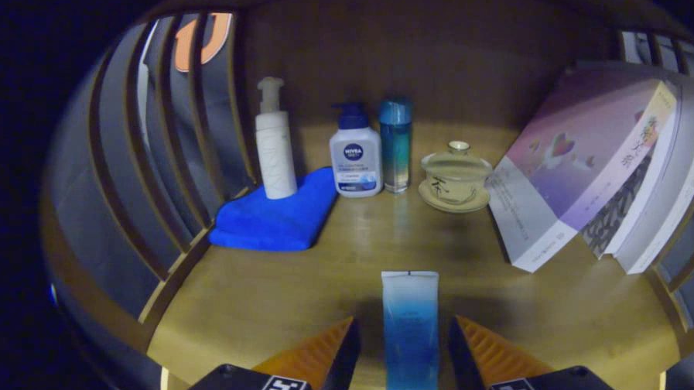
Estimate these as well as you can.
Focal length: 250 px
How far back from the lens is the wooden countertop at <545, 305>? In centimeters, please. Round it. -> 13
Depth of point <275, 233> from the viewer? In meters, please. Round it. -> 0.25
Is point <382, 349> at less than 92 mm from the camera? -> nope
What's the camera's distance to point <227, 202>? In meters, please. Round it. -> 0.29
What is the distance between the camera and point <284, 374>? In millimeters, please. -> 75
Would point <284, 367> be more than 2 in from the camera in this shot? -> yep
